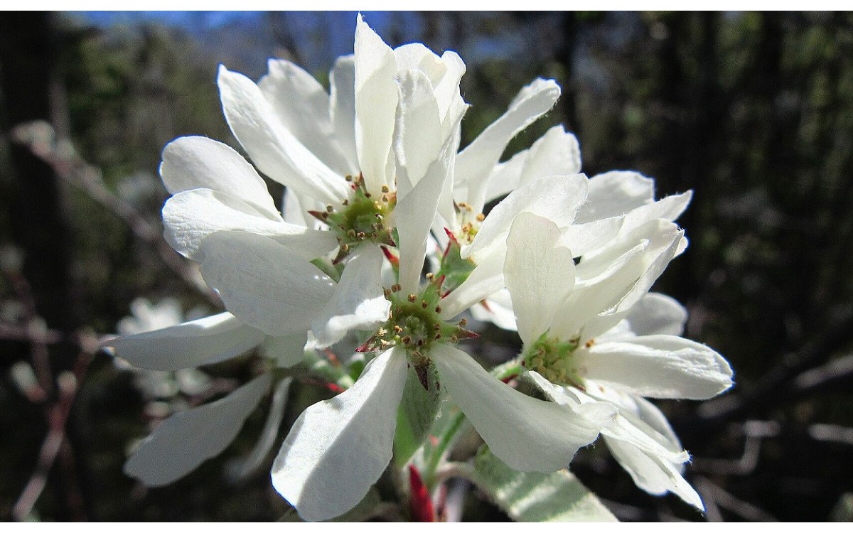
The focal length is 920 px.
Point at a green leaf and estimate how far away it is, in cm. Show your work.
Location: (537, 493)
Edges: (472, 472), (617, 520)
Size in the image = sqrt((617 - 472)^2 + (520 - 472)^2) = 153 px
True size: about 1.3 cm
Depth = focal length * true size / size in the image = 920 * 1.3 / 153 = 7.8 cm
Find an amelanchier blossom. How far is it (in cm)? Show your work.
Location: (379, 289)
Edges: (165, 212), (724, 362)
Size in the image = sqrt((724 - 165)^2 + (362 - 212)^2) = 579 px
True size: about 4.4 cm
Depth = focal length * true size / size in the image = 920 * 4.4 / 579 = 7.0 cm
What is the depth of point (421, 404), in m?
0.068
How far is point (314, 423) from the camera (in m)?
0.064
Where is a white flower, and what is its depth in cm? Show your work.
Location: (426, 347)
Edges: (330, 517), (534, 183)
Size in the image = sqrt((534 - 330)^2 + (517 - 183)^2) = 391 px
True size: about 2.8 cm
Depth = focal length * true size / size in the image = 920 * 2.8 / 391 = 6.6 cm
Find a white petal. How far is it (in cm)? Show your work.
Location: (421, 217)
Edges: (404, 293), (446, 139)
Size in the image = sqrt((446 - 404)^2 + (293 - 139)^2) = 160 px
True size: about 1.2 cm
Depth = focal length * true size / size in the image = 920 * 1.2 / 160 = 6.9 cm
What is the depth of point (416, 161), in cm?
6.7
